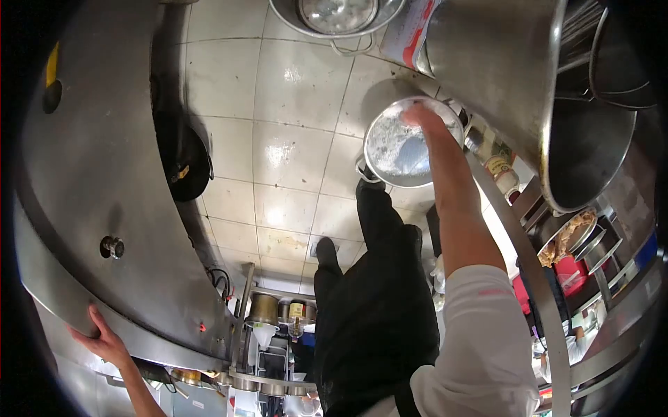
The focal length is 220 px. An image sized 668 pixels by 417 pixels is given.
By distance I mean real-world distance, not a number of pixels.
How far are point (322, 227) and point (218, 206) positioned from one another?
573 millimetres

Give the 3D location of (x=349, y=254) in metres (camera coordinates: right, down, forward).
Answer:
(0.038, 0.295, 1.281)

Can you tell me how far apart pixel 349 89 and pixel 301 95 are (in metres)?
0.16

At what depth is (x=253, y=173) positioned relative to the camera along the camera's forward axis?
34.11 inches

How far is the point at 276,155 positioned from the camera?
79.9 centimetres

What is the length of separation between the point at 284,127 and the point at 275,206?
0.42 meters

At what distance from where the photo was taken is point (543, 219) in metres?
0.26

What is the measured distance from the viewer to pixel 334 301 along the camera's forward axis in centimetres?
61.5

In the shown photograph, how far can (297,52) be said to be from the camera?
539 mm

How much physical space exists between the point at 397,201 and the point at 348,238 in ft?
1.20

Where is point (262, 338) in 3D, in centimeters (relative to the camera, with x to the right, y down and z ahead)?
(-53.2, 87.1, 114.7)

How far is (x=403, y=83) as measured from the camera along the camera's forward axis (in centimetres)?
61.1

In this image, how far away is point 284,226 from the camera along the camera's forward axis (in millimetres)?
1117

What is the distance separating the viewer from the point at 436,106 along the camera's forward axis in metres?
0.44

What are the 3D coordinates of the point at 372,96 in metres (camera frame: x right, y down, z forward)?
(0.097, -0.366, 0.649)

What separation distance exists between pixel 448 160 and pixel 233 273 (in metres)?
1.72

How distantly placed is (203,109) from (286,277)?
1312mm

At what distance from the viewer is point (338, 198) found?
3.252 ft

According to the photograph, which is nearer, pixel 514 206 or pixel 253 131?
pixel 514 206
